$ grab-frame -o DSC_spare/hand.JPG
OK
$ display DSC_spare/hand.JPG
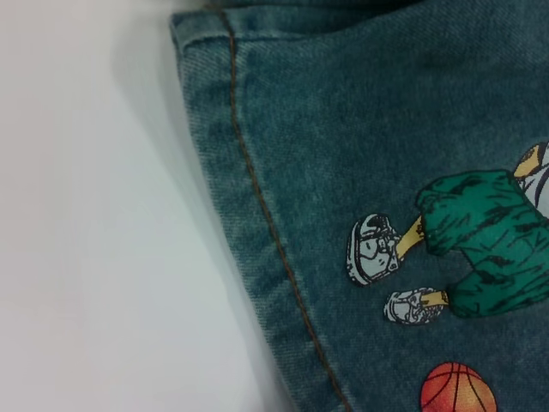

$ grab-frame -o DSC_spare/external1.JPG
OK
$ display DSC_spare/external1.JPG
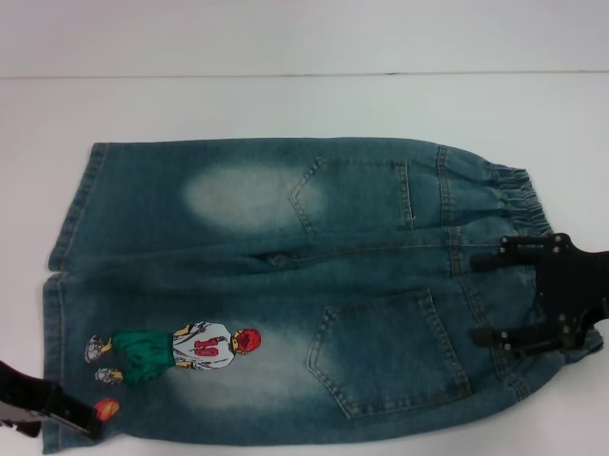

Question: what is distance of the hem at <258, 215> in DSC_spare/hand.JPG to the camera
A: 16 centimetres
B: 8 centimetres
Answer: A

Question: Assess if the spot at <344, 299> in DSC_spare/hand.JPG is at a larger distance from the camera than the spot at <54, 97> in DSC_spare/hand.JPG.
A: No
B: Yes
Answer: B

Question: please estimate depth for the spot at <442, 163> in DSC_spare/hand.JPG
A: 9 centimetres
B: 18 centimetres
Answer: B

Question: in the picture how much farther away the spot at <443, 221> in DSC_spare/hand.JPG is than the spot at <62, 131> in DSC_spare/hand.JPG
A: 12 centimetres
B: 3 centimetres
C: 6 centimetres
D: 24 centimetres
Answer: B

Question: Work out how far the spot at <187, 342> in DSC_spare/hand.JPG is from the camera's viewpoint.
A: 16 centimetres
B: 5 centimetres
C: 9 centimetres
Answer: A

